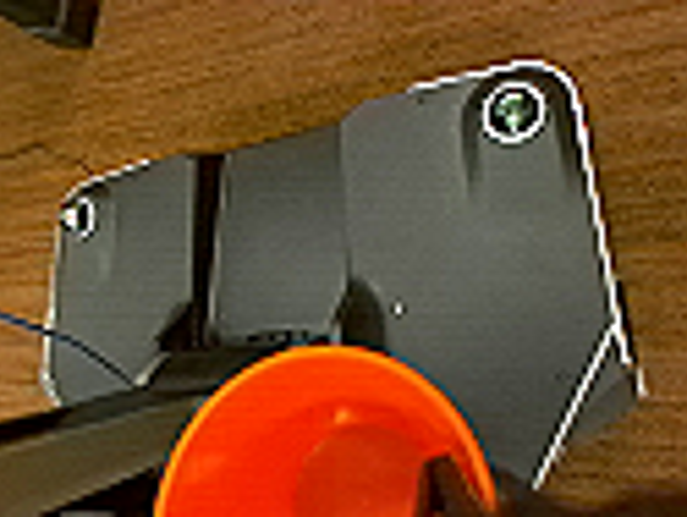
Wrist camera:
The segment joining the orange bowl at (321, 431) and the surface at (491, 134) has a length of 34 cm.
Between the orange bowl at (321, 431) and the surface at (491, 134), the one closer to the camera is the orange bowl at (321, 431).
Of the surface at (310, 431) and the surface at (118, 321), the one with the larger depth is the surface at (118, 321).
